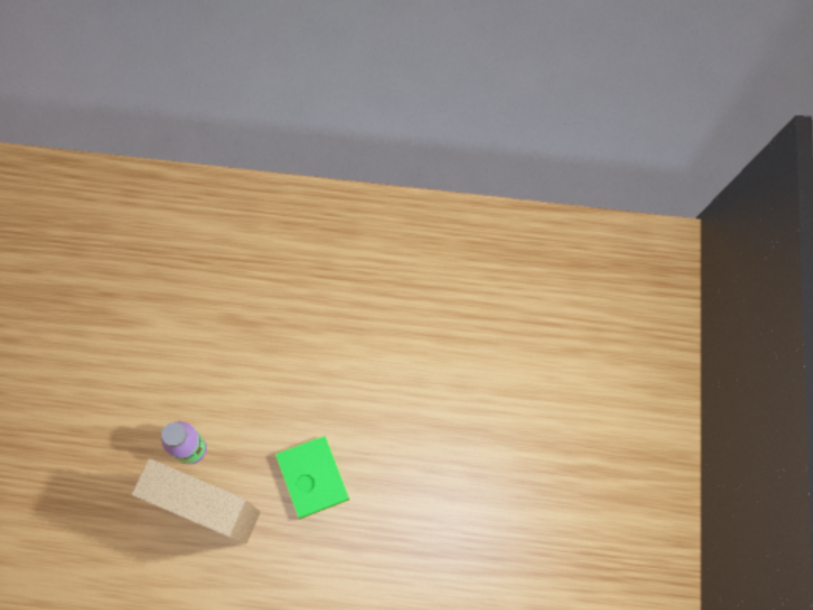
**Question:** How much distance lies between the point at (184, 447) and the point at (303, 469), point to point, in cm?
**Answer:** 16

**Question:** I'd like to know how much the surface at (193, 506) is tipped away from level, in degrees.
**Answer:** 0

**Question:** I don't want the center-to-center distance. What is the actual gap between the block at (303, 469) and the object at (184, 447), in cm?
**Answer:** 10

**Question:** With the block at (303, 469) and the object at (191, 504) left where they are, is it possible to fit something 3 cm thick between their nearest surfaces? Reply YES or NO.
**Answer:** YES

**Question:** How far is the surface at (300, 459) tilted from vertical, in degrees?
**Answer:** 90

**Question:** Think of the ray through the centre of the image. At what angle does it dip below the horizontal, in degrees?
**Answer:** 69

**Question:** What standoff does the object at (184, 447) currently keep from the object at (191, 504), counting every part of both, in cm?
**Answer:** 2

